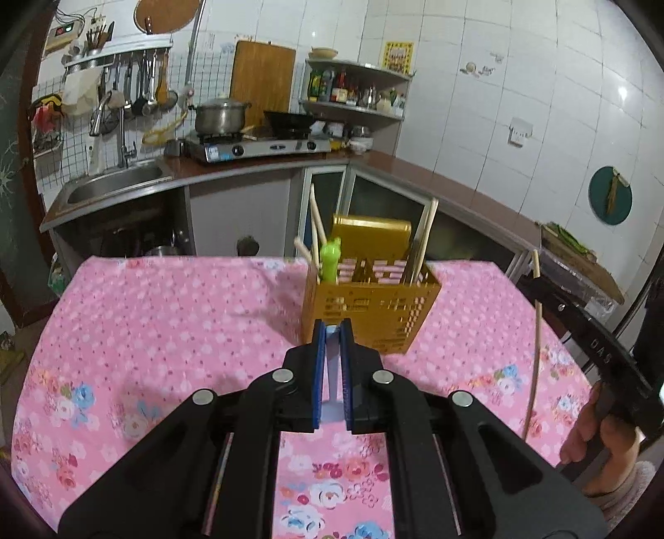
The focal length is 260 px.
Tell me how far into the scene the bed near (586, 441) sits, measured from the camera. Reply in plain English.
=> I can't see the bed here.
how far away is the pink floral tablecloth near (165, 314) from the camera in this shot
Reply in plain English.
=> The pink floral tablecloth near (165, 314) sits 32 centimeters from the camera.
What's the difference between how far point (140, 147) is and how far the yellow slotted utensil holder near (373, 309) is from the camera? Reply in plain English.
=> Along the optical axis, point (140, 147) is offset behind the yellow slotted utensil holder near (373, 309) by 66 centimeters.
Where in the image do you see a pot, and how far from the camera (in cm)?
=> (219, 116), 92 centimeters
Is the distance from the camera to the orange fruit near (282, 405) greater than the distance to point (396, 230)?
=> I can't see the orange fruit here.
